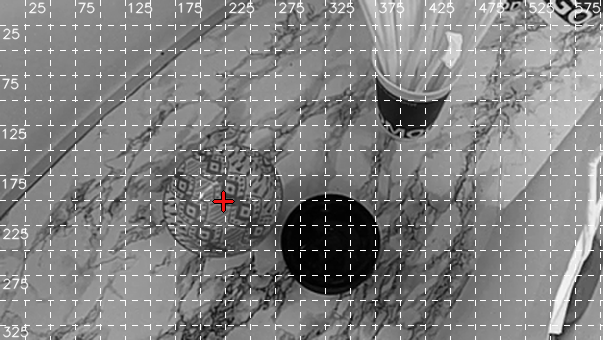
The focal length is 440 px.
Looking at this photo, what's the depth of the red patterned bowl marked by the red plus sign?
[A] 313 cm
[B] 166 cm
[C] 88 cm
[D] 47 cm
[D]
